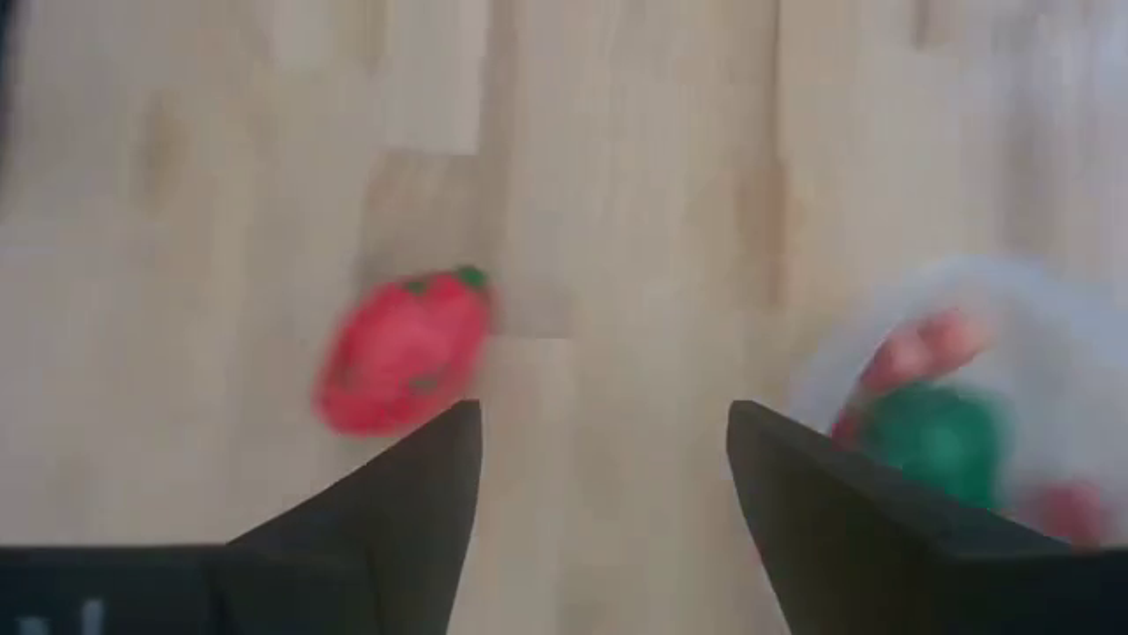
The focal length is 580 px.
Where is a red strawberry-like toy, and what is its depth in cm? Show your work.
Pixel: (397, 373)
Opposite edges: (376, 435), (432, 273)
Apparent size = sqrt((432 - 376)**2 + (435 - 273)**2) = 171 px
Real size ~ 6.4 cm
Distance from the camera = focal length * real size / apparent size = 580 * 6.4 / 171 = 21.7 cm
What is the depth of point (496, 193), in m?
0.248
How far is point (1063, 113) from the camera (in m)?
0.287
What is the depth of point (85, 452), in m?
0.217
